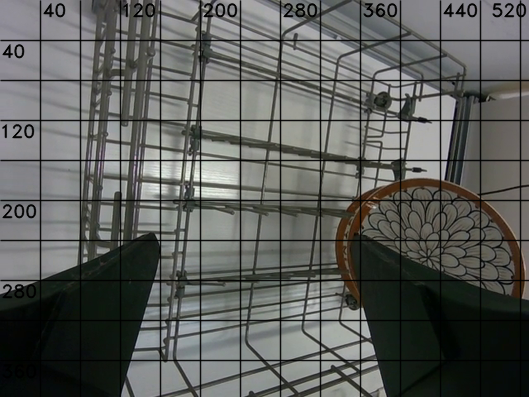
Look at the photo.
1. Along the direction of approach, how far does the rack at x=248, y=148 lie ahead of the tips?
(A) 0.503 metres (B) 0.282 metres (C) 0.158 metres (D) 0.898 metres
B
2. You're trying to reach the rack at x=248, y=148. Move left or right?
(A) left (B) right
A
